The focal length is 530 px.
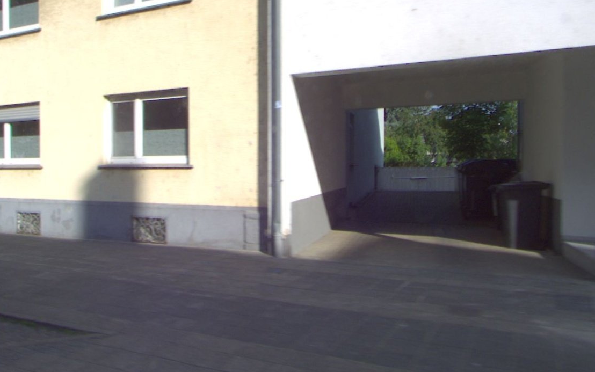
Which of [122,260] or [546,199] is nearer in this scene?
[122,260]

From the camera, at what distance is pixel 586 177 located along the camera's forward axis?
27.2 ft

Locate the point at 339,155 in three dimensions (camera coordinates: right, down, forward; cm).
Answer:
(91, -68, 1225)

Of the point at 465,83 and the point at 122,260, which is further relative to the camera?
the point at 465,83

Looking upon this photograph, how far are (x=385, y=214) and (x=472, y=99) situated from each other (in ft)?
14.0

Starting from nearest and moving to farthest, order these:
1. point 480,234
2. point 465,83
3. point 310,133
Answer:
point 310,133
point 480,234
point 465,83

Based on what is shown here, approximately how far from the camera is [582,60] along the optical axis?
8255 millimetres

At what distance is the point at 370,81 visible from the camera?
12.2 m

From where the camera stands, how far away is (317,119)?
32.1ft

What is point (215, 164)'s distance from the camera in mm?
8708

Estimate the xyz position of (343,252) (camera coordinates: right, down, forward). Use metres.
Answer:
(0.69, 1.00, 8.46)

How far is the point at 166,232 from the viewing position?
9.09 meters

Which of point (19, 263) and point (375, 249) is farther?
point (375, 249)

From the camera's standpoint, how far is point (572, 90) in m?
8.33

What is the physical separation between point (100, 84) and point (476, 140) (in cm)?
1766

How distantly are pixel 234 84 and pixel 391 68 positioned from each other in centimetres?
253

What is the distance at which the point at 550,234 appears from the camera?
9.27 m

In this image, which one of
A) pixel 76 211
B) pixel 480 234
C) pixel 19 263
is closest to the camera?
pixel 19 263

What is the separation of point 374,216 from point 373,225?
217cm

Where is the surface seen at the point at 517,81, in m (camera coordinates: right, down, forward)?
(4.47, -2.08, 11.49)

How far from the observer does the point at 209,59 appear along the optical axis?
867cm

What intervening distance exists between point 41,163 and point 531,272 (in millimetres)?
9002

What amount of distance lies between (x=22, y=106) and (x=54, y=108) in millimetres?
1091
